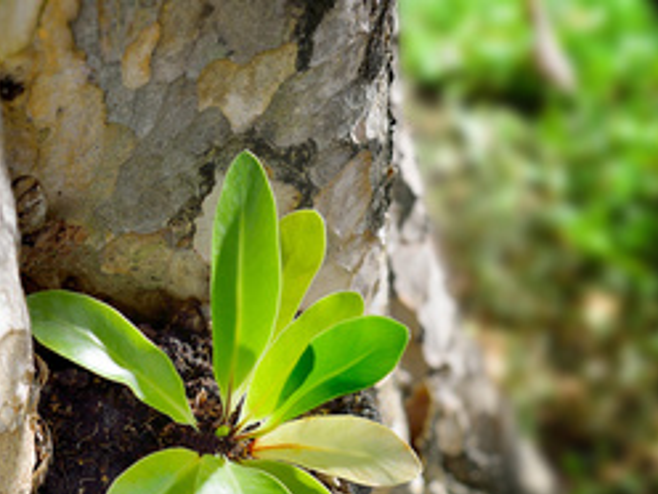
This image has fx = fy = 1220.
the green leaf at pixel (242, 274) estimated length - 7.9 centimetres
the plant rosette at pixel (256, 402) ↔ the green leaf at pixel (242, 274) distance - 4.7 centimetres
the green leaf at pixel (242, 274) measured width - 2.2 centimetres
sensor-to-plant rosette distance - 40.7 centimetres
